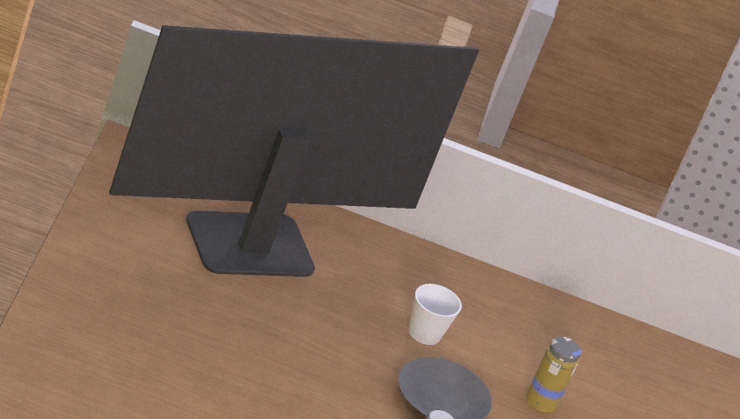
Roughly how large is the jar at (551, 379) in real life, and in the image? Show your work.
True size ~ 14.5 cm
Edges: (537, 409), (570, 339)
Apparent size = sqrt((570 - 537)**2 + (409 - 339)**2) = 77 px
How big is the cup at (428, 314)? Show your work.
True size ~ 11.0 cm
Edges: (413, 337), (446, 288)
Apparent size = sqrt((446 - 413)**2 + (337 - 288)**2) = 59 px
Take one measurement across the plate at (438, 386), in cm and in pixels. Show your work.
True size ~ 17.0 cm
Edges: (399, 382), (490, 393)
Apparent size = sqrt((490 - 399)**2 + (393 - 382)**2) = 92 px
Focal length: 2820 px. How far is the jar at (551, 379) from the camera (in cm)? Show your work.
Depth = focal length * true size / apparent size = 2820 * 14.5 / 77 = 531.0 cm
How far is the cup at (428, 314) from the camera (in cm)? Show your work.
Depth = focal length * true size / apparent size = 2820 * 11.0 / 59 = 525.8 cm
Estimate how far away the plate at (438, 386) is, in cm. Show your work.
Depth = focal length * true size / apparent size = 2820 * 17.0 / 92 = 521.1 cm
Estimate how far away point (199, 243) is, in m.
5.142
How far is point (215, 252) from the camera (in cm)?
513.5
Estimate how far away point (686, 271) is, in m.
5.305
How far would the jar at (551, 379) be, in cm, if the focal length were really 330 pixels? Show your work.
Depth = focal length * true size / apparent size = 330 * 14.5 / 77 = 62.1 cm
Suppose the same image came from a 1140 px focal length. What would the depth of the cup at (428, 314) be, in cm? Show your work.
Depth = focal length * true size / apparent size = 1140 * 11.0 / 59 = 212.5 cm
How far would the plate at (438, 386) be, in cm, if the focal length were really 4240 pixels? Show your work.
Depth = focal length * true size / apparent size = 4240 * 17.0 / 92 = 783.5 cm
